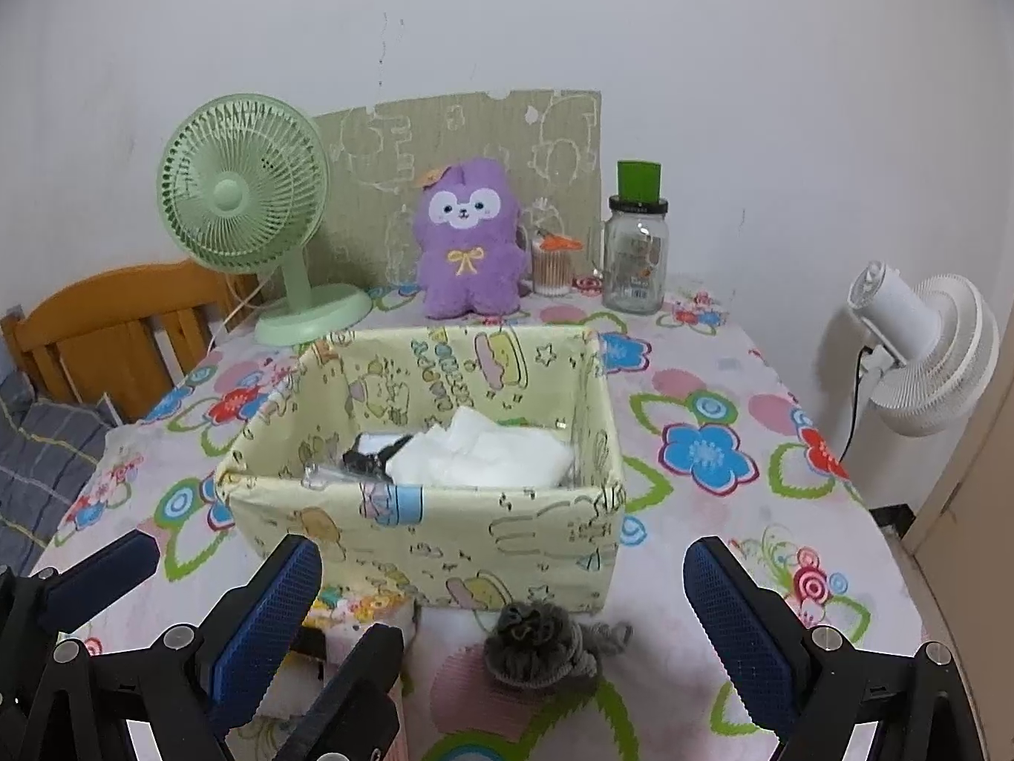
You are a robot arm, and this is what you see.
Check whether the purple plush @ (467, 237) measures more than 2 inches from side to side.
Yes.
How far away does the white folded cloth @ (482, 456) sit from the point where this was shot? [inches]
~9.8 inches.
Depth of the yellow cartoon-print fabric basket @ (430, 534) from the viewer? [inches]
~7.6 inches.
